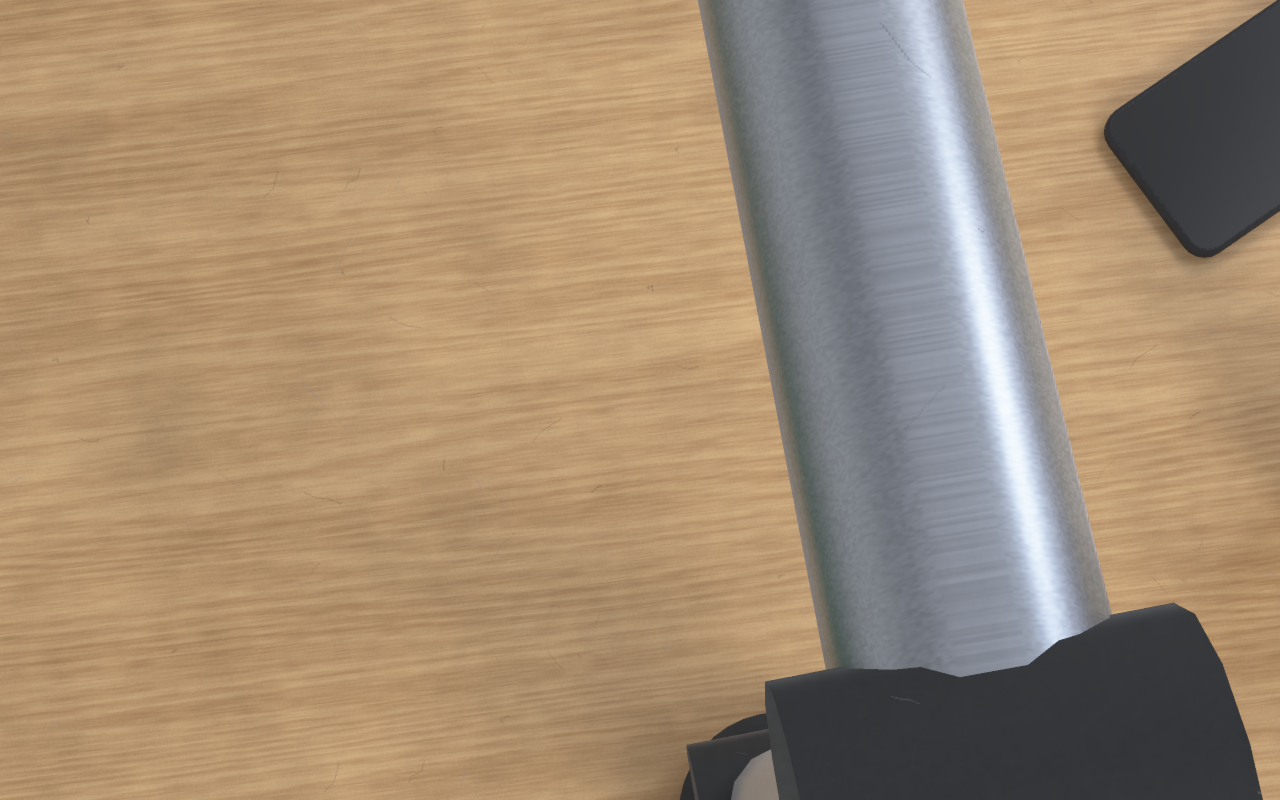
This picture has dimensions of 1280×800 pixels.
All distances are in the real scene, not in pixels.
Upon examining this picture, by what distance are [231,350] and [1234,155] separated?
1.345 ft

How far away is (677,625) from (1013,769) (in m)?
0.679

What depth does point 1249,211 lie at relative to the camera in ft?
3.501

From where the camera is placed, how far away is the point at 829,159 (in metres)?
0.422

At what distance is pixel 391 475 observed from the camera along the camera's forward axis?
3.469ft

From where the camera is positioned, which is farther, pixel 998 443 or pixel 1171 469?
pixel 1171 469

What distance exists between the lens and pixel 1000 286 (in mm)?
415

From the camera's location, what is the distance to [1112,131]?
1073mm

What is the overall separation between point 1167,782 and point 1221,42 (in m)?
0.756

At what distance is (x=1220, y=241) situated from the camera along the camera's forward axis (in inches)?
41.93

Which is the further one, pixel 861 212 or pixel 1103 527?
pixel 1103 527

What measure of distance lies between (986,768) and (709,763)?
0.560 meters

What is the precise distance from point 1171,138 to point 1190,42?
0.148ft

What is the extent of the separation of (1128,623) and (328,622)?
687mm

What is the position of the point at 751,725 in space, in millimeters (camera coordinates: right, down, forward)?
(42, 123, 1005)

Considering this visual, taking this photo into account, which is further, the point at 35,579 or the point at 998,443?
the point at 35,579

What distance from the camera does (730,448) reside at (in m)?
1.059

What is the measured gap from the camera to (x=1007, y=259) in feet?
1.379

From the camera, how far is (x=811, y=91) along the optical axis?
42.8 cm

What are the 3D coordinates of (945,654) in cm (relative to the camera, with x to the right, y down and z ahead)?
(4.4, 3.7, 38.5)

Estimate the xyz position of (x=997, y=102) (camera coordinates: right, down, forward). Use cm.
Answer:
(14.5, -12.1, 108.4)
